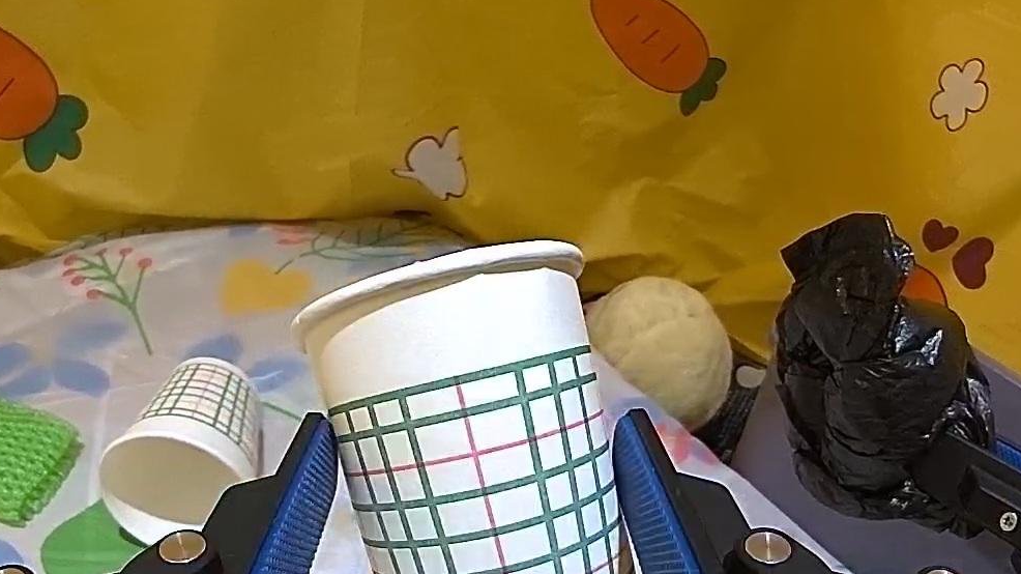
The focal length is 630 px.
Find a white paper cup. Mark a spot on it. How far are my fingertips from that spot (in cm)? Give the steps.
Where the fingertips would meet: pixel (474, 437), depth ≈ 13.1 cm
White paper cup: pixel (451, 367), depth ≈ 9.8 cm
Ahead = object depth - fingertip depth = 9.8 - 13.1 = -3.3 cm
Right of the fingertips ≈ -0.3 cm
Down from the fingertips ≈ -2.0 cm
Total distance = √(ahead² + right² + down²) = √((-3.3)² + (-0.3)² + (-2.0)²) = 3.9 cm
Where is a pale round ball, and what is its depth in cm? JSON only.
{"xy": [652, 329], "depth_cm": 48.3}
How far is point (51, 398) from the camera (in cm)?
29.5
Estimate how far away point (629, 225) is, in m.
0.607
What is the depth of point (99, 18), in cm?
35.3
